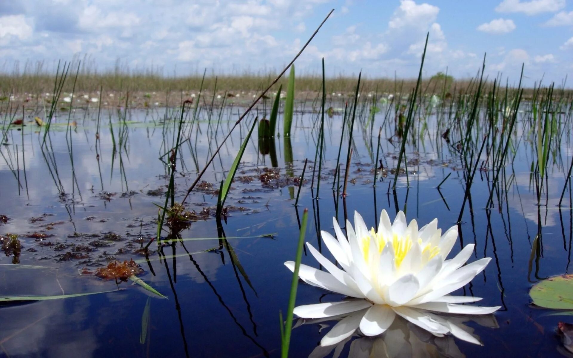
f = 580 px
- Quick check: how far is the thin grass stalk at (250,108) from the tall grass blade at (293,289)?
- It comes to 11.5 in.
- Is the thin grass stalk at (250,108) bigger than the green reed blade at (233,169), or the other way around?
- The thin grass stalk is larger.
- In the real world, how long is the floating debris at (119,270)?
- close to 1.7 in
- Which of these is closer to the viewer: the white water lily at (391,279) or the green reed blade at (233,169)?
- That would be the white water lily.
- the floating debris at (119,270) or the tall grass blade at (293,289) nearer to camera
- It's the tall grass blade.
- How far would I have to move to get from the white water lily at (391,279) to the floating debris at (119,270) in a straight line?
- About 9.6 in, straight-line.
